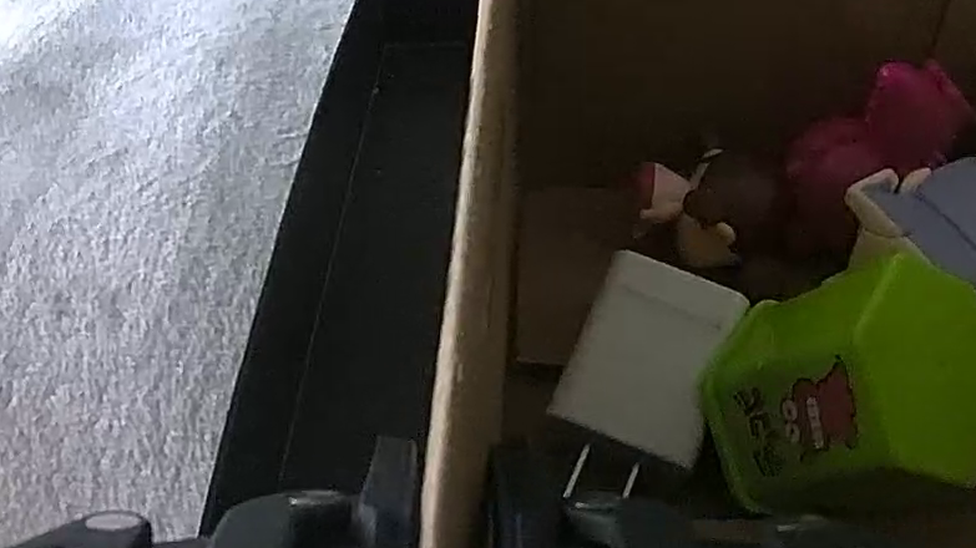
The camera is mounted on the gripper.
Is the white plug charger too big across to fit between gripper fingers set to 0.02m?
Yes.
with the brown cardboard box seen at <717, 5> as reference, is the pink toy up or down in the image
Down.
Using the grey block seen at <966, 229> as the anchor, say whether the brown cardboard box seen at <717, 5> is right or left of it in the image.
Left.
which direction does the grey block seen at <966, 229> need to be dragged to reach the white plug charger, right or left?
Left.
